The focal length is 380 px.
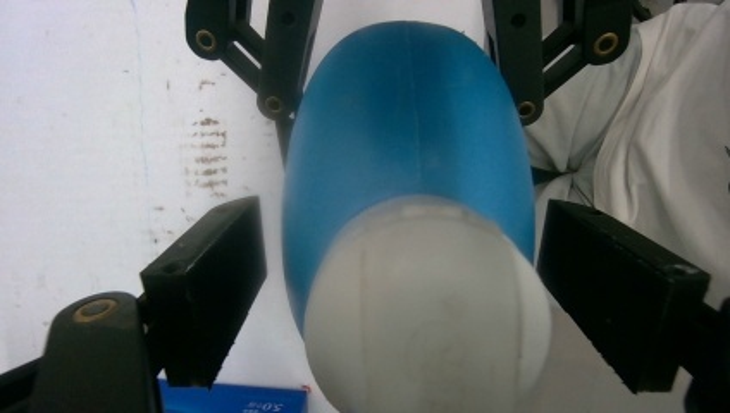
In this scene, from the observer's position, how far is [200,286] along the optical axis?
0.268 ft

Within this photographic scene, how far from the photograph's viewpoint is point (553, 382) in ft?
3.56

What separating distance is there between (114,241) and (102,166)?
0.237 ft

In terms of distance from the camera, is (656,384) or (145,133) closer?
(656,384)

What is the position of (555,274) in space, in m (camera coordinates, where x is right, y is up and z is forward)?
(0.053, -0.019, 0.104)

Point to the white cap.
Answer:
(431, 310)

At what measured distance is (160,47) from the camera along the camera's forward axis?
326mm

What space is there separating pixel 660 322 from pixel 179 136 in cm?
36.0

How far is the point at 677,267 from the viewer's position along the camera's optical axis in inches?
2.82

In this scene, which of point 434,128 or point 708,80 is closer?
point 434,128

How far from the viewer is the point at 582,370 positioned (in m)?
1.08

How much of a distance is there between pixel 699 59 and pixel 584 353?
941 millimetres

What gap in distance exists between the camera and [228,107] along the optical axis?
0.33 m

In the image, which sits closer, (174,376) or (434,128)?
(434,128)

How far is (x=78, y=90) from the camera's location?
33.4 cm

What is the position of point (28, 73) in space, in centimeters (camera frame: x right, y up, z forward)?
(-30.2, 12.0, 33.3)

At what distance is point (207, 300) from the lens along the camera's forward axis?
8.5 centimetres

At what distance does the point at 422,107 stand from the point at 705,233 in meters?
0.44
